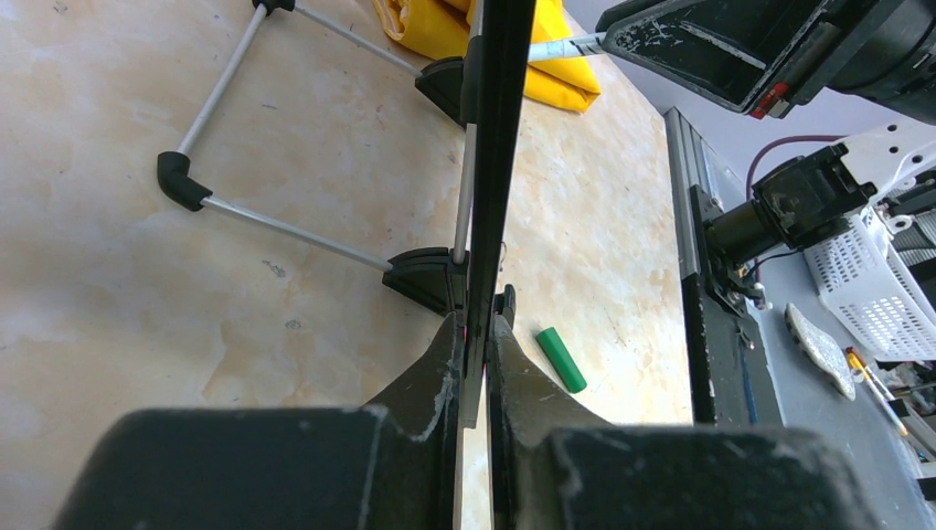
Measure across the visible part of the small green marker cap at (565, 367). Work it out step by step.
Actual size ≈ 4.1 cm
Endpoints: (544, 331), (579, 391)
Size in pixels = √((579 - 544)² + (391 - 331)²) = 69 px
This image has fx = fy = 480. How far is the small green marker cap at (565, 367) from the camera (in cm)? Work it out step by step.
Distance from the camera = focal length · actual size / size in pixels = 480 · 4.1 / 69 = 28.5 cm
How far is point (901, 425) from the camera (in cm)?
73.5
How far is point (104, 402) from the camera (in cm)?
14.1
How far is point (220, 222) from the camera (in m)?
0.191
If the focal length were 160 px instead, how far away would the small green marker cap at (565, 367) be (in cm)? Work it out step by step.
Distance from the camera = focal length · actual size / size in pixels = 160 · 4.1 / 69 = 9.5 cm
